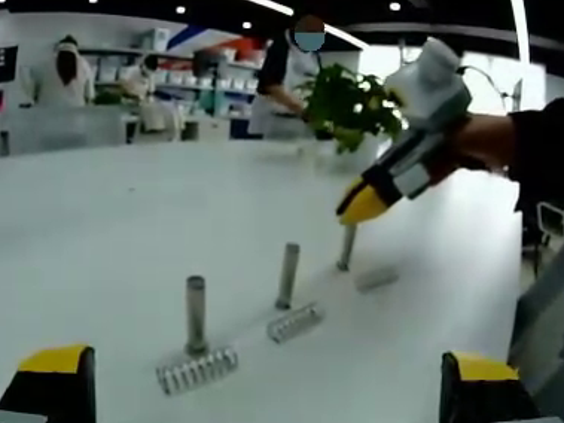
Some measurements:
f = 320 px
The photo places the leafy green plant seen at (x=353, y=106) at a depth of 0.867 m.
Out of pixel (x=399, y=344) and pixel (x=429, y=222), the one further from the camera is pixel (x=429, y=222).
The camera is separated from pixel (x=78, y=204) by 0.433 m.
